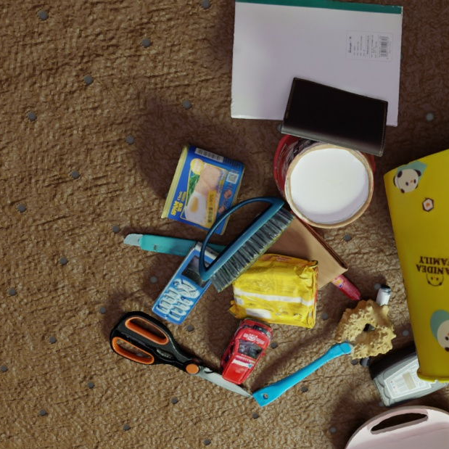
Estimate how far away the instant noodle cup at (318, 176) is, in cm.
84.6
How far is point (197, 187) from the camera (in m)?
0.842
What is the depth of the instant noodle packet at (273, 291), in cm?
91.2
